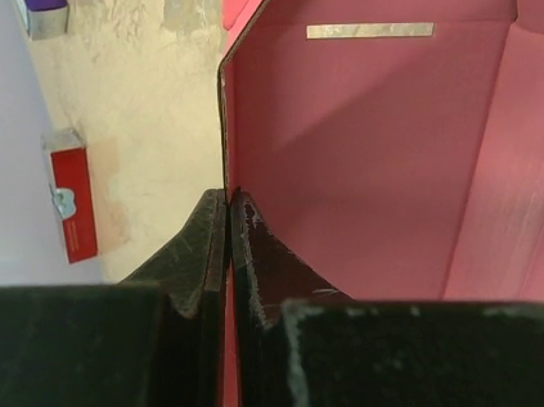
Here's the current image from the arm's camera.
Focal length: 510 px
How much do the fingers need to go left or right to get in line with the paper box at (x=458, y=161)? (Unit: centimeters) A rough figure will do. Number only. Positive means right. 7
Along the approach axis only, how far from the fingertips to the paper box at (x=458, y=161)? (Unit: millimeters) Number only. 14
